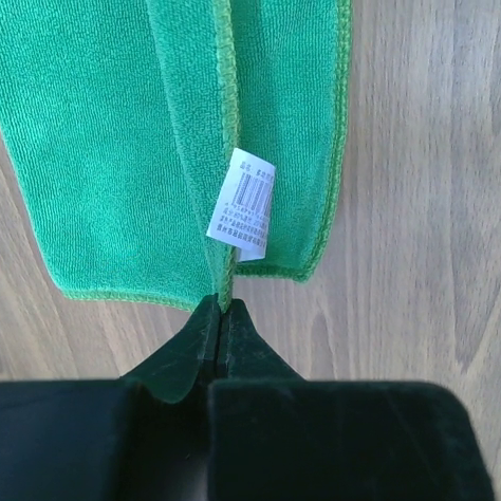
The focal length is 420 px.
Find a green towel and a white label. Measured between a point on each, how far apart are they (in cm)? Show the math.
Green towel: pixel (126, 100), depth ≈ 16.3 cm
White label: pixel (239, 224), depth ≈ 14.0 cm
Offset in the image plane ≈ 6.8 cm
Depth offset = 16.3 − 14.0 = 2.3 cm
Straight-line distance = √(offset in the image plane² + depth offset²) = √(6.8² + 2.3²) = 7.2 cm
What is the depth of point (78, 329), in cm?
24.1
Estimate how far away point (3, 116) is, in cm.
17.3
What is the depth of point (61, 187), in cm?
18.6
